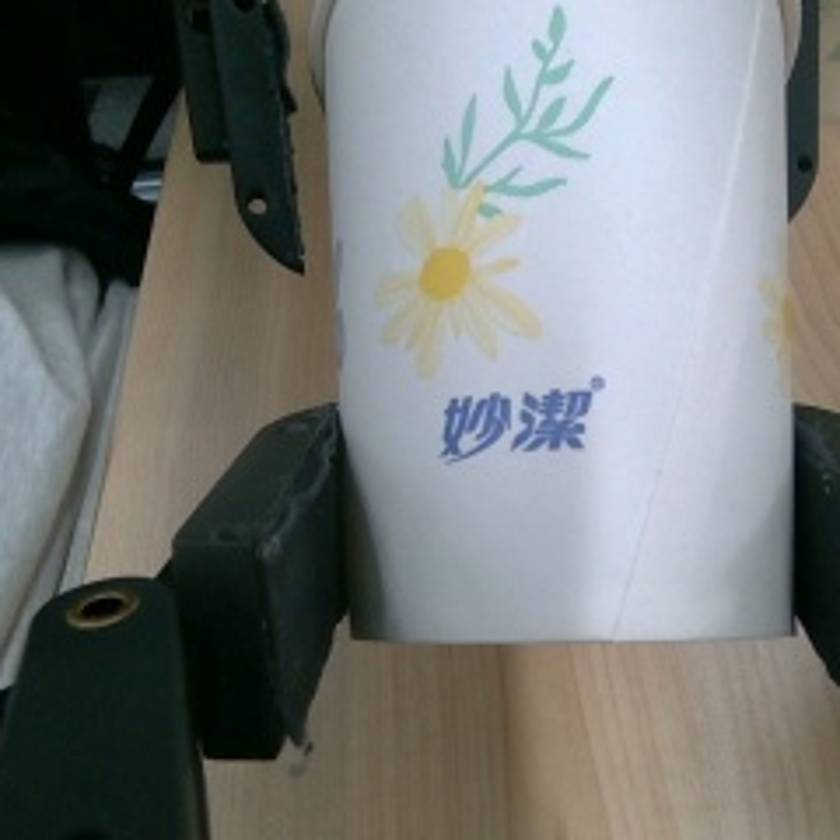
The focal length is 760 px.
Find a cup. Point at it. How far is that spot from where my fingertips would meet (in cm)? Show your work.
Where the fingertips would meet: at (558, 463), depth ≈ 11.2 cm
Cup: at (565, 351), depth ≈ 7.7 cm
Ahead = object depth - fingertip depth = 7.7 - 11.2 = -3.5 cm
Right of the fingertips ≈ -0.2 cm
Down from the fingertips ≈ -1.3 cm
Total distance = sqrt(ahead^2 + right^2 + down^2) = sqrt((-3.5)^2 + (-0.2)^2 + (-1.3)^2) = 3.7 cm
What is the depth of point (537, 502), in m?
0.077
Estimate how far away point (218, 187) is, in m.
0.303
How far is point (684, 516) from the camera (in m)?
0.078
